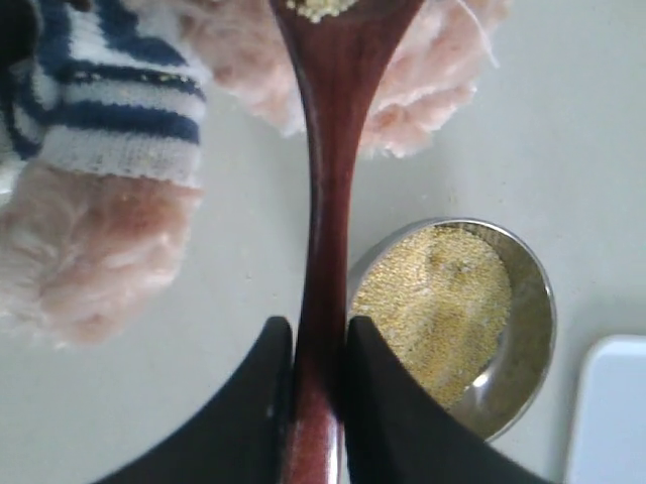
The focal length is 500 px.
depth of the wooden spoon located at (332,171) 11.0 cm
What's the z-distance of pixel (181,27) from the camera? 12.8 cm
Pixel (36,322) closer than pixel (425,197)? yes
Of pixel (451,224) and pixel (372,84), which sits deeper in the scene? pixel (451,224)
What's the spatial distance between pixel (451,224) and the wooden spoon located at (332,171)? 19.9 cm
